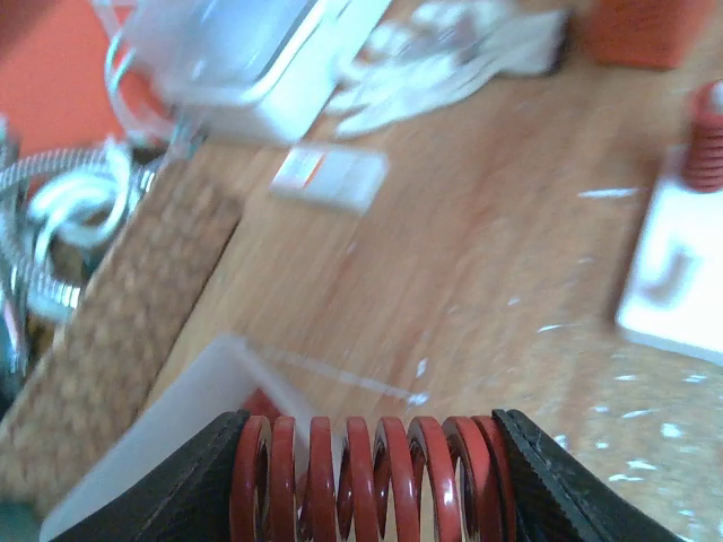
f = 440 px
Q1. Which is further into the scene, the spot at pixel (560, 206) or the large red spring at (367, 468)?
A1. The spot at pixel (560, 206)

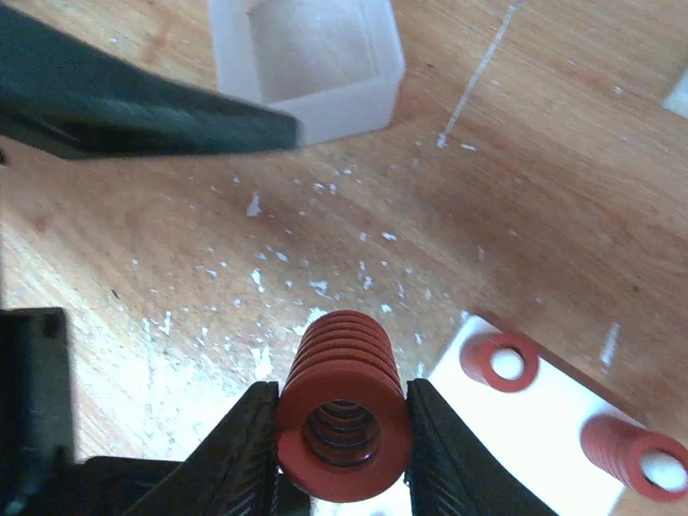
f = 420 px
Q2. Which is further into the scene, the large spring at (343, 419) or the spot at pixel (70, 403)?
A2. The spot at pixel (70, 403)

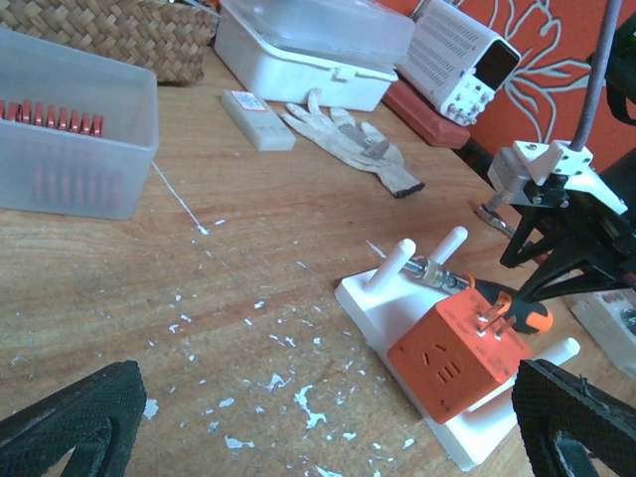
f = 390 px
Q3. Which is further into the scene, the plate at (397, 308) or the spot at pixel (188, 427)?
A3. The plate at (397, 308)

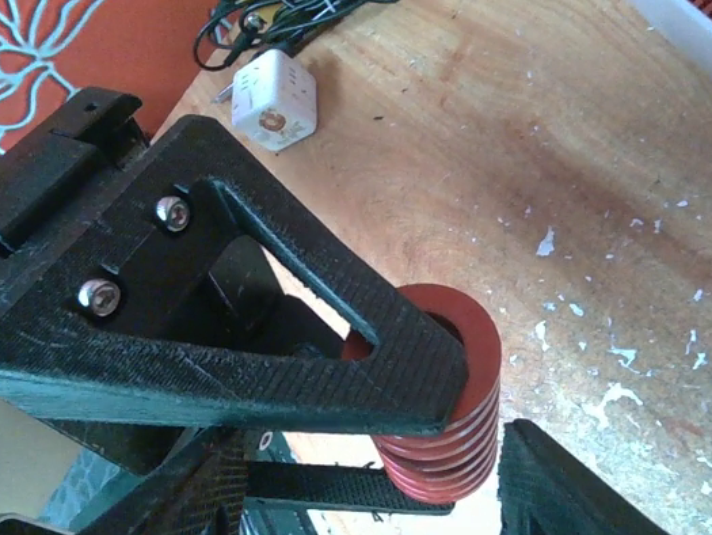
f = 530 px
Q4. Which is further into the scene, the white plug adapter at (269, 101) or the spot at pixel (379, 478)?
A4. The white plug adapter at (269, 101)

